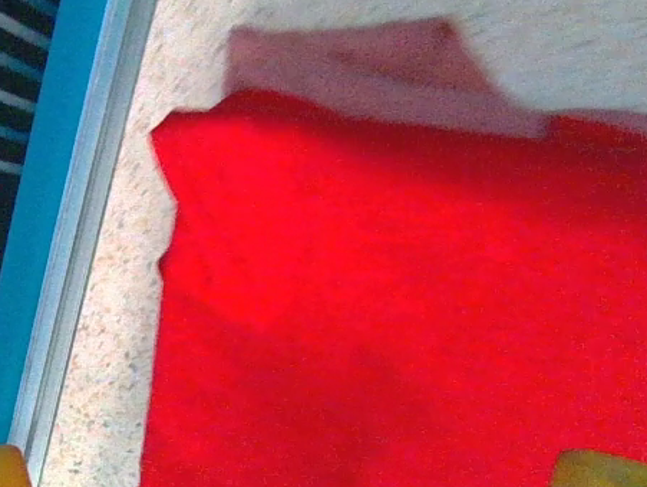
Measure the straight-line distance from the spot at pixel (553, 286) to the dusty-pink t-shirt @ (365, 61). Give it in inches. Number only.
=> 4.9
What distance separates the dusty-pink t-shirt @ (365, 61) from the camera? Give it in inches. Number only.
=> 9.2
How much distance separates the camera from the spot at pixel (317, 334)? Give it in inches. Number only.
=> 7.3
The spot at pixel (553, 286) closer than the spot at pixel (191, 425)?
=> yes
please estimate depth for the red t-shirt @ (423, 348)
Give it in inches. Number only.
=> 6.6
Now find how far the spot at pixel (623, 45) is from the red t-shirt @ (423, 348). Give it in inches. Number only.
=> 6.0
